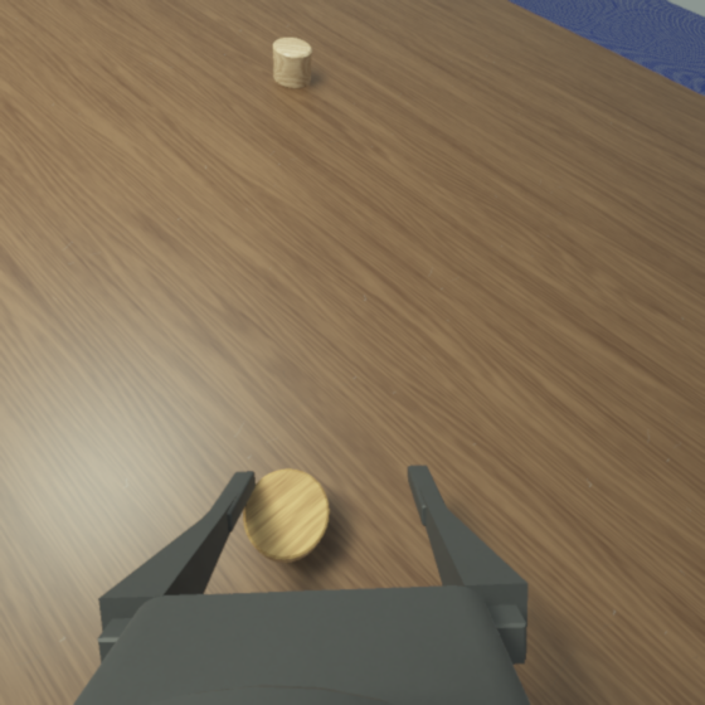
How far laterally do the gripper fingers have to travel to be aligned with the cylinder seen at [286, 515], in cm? Left by 1.8 cm
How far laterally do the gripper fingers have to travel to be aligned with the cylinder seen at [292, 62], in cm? Left by 4.2 cm
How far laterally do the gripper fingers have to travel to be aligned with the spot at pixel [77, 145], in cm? Left by 19.0 cm
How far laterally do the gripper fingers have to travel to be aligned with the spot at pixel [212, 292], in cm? Left by 7.5 cm
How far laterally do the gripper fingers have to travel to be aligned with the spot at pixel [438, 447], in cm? Right by 5.4 cm
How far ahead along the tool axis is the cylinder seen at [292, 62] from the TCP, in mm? 221 mm
